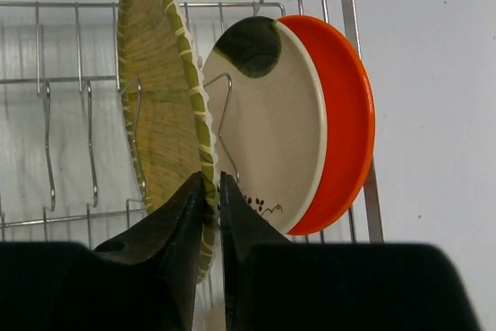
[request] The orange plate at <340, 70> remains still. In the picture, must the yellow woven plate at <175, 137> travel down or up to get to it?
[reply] up
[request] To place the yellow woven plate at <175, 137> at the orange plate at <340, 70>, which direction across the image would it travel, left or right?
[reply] right
